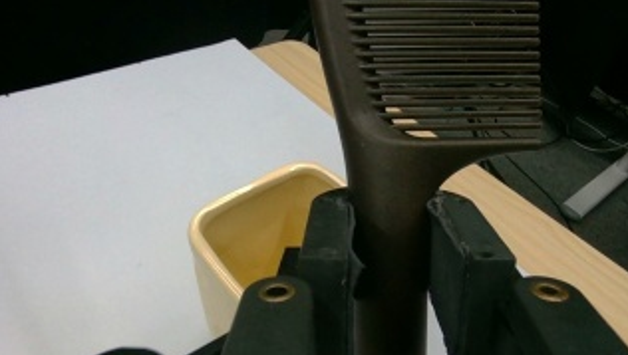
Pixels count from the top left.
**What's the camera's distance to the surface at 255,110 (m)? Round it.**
Somewhere near 0.46 m.

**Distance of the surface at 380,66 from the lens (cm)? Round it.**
8 cm or so.

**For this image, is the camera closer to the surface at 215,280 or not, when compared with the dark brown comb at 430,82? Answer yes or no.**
No

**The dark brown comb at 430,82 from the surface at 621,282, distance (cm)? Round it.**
Looks like 38 cm.

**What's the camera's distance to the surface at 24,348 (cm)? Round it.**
That's 27 cm.

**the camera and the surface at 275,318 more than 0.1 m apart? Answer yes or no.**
No

